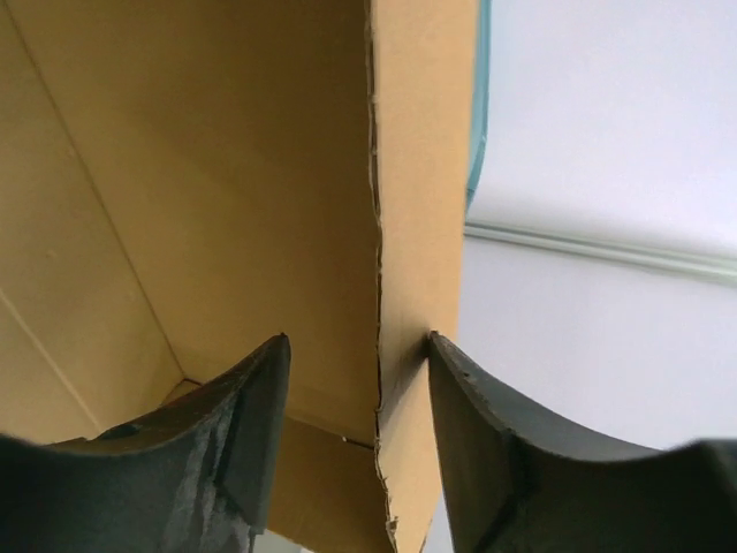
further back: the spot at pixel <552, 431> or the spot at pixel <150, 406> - the spot at pixel <150, 406>
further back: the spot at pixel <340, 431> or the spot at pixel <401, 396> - the spot at pixel <340, 431>
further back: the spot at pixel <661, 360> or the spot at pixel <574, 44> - the spot at pixel <661, 360>
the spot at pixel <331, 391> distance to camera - 232 mm
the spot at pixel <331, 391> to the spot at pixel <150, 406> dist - 122 mm
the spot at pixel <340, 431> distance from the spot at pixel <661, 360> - 598 mm
